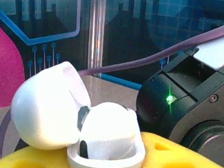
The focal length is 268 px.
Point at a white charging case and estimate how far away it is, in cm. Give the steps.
Location: (51, 108)
Opposite edges: (34, 74), (69, 144)
Size in pixels = sqrt((69 - 34)^2 + (144 - 74)^2) = 78 px
Physical size ≈ 2.0 cm
Depth = focal length * physical size / size in pixels = 268 * 2.0 / 78 = 6.9 cm
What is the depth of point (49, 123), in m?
0.064
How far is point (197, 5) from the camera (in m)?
0.750
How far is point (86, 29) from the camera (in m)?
0.941
